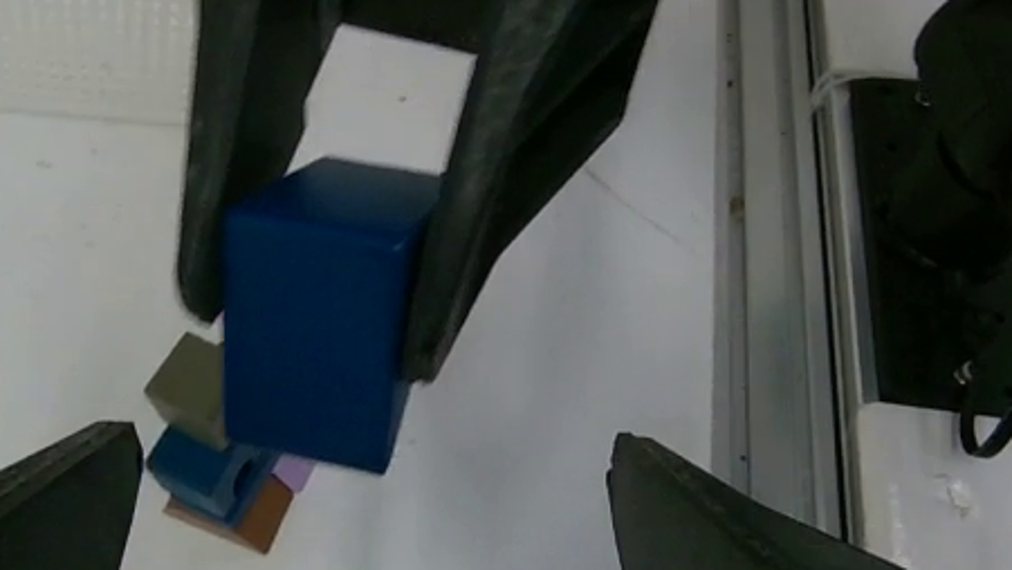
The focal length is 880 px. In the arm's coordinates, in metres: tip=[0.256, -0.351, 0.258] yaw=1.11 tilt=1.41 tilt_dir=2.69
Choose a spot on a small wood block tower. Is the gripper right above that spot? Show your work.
Small wood block tower: pixel (227, 470)
Going straight down, the gripper lands at: (368, 454)
Offset right in the picture ≈ -0.070 m
Offset up in the picture ≈ 0.070 m
Picture right, in the arm's axes = (cos(yaw), sin(yaw)) = (cos(1.11), sin(1.11)) = (0.445, 0.896)
Picture up, in the arm's axes = (-sin(yaw), cos(yaw)) = (-0.896, 0.445)
Move = offset right · picture right + offset up · picture up = -0.070 · (0.445, 0.896) + 0.070 · (-0.896, 0.445) = (-0.094, -0.032) m
Goal = tip + move = (0.256, -0.351) + (-0.094, -0.032) = (0.162, -0.383) m
Length of the move = √((-0.094)² + (-0.032)²) = 0.099 m
Lined up (within 0.02 m)? 0.099 ≥ 0.02, so no
